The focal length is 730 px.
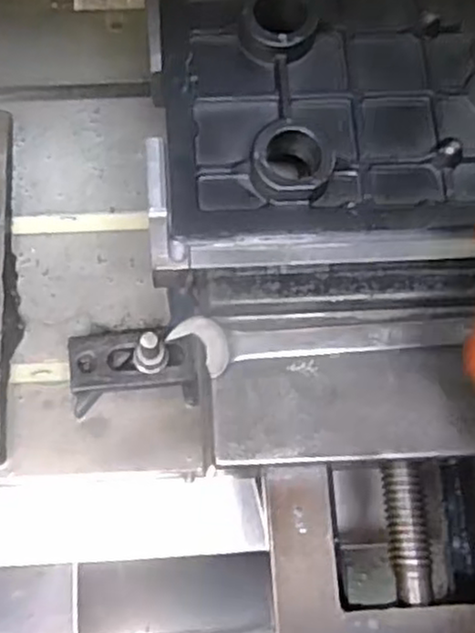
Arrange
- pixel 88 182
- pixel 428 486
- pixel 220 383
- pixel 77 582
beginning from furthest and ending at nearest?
1. pixel 77 582
2. pixel 88 182
3. pixel 428 486
4. pixel 220 383

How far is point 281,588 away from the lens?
53.0cm

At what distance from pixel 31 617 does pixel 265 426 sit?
0.53 metres

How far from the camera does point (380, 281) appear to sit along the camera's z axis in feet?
1.70

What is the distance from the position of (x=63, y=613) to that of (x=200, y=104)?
623mm

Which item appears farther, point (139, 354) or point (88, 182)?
point (88, 182)

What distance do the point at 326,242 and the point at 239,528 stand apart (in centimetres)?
36.3

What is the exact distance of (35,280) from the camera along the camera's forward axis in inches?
27.68

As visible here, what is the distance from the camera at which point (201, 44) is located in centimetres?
54.5

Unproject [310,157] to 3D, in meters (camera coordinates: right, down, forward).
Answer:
(0.052, -0.114, 0.526)

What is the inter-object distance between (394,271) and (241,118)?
0.16 metres

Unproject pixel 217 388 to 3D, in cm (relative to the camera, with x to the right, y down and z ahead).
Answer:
(-1.4, 5.0, 50.6)

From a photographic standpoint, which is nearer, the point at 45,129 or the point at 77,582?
the point at 45,129

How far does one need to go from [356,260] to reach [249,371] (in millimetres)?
109

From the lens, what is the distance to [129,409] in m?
0.68

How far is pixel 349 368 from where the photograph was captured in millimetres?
513

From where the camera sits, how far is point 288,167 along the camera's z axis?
0.52 m

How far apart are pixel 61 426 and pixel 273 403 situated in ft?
0.83

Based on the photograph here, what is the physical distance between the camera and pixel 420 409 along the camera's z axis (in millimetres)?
505

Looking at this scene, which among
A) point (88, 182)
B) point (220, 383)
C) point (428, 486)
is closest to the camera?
point (220, 383)

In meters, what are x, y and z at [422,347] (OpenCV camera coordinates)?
(0.129, 0.022, 0.516)

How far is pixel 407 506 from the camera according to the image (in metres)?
0.56

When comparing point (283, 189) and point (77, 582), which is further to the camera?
point (77, 582)
